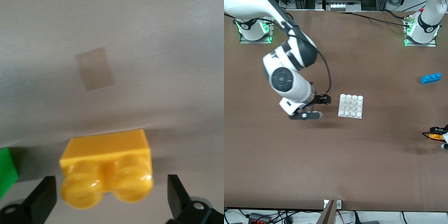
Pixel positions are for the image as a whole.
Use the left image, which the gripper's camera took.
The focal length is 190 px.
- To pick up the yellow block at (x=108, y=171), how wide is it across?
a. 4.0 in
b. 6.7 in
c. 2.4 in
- c. 2.4 in
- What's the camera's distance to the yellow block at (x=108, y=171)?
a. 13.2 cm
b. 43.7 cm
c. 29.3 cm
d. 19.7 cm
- a. 13.2 cm
